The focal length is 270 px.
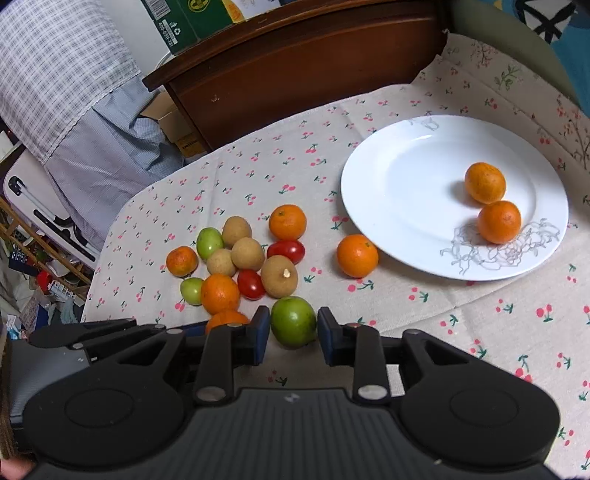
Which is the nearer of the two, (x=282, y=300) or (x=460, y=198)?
(x=282, y=300)

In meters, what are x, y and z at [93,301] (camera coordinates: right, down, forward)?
(-0.271, 0.073, 0.300)

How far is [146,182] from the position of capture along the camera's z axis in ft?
1.93

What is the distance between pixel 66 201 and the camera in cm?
56.2

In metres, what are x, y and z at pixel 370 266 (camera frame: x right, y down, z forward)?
(0.053, 0.012, 0.179)

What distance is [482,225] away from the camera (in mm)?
151

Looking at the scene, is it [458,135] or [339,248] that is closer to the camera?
[339,248]

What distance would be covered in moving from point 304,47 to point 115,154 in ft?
1.56

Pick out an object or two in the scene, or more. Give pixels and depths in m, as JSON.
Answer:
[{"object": "green fruit", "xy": [294, 321], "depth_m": 0.142}]

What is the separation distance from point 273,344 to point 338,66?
0.37 m

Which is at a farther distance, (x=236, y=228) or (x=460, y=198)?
(x=236, y=228)

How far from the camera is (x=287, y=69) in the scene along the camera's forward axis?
0.34m

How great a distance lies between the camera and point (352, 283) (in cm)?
19.1

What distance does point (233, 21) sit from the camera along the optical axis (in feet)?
0.91

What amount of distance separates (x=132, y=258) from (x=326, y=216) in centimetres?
25.7

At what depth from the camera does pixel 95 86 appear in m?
0.43

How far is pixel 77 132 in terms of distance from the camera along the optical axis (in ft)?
1.48

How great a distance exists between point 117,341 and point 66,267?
2.856ft
